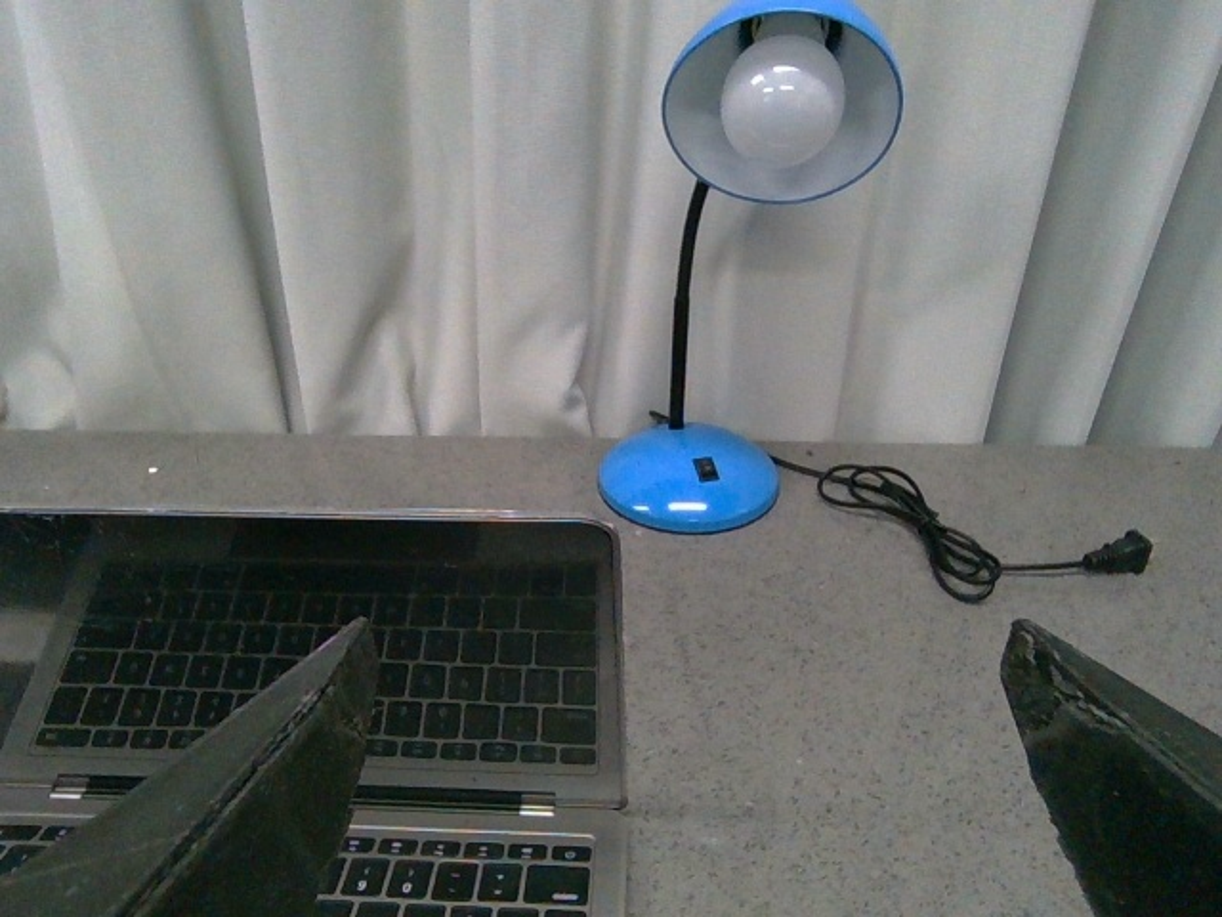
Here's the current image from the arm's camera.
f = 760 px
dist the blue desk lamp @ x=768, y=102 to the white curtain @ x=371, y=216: 353 mm
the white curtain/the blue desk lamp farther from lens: the white curtain
